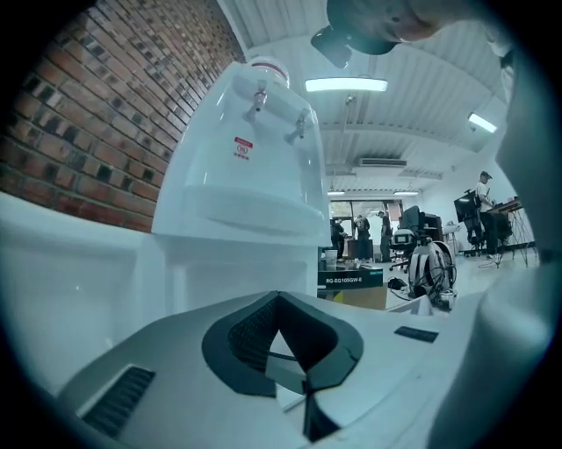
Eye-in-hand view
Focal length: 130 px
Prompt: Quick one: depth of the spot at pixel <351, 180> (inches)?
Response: 155.0 in or so.

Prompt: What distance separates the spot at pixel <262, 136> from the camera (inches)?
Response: Somewhere near 9.1 in.

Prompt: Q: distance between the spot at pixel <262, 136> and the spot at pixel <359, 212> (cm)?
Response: About 507.4 cm, straight-line.

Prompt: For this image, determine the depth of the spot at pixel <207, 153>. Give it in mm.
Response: It's 156 mm away.

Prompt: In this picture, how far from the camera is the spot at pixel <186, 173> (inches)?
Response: Close to 4.8 in.

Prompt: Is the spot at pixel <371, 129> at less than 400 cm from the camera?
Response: yes

